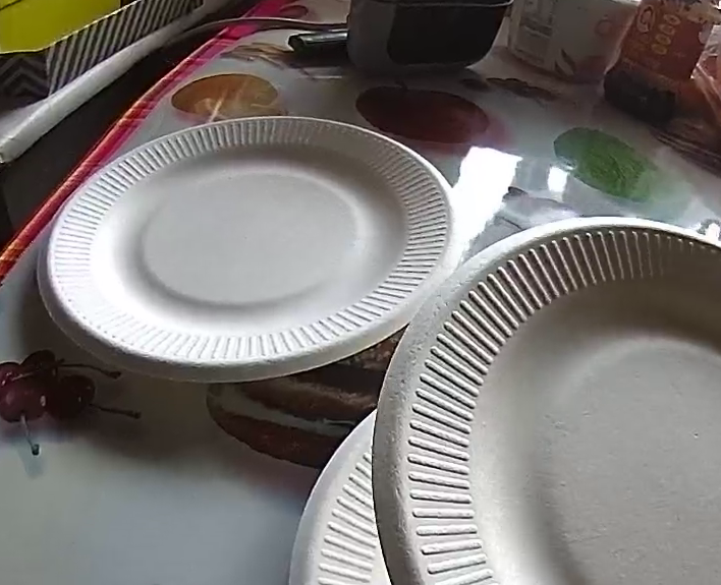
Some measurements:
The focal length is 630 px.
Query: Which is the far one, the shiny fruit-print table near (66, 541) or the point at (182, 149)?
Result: the point at (182, 149)
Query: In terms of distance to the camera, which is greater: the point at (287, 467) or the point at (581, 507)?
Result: the point at (287, 467)
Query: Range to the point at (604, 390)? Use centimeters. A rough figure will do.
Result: about 16 centimetres
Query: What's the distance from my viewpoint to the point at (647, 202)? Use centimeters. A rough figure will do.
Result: about 34 centimetres
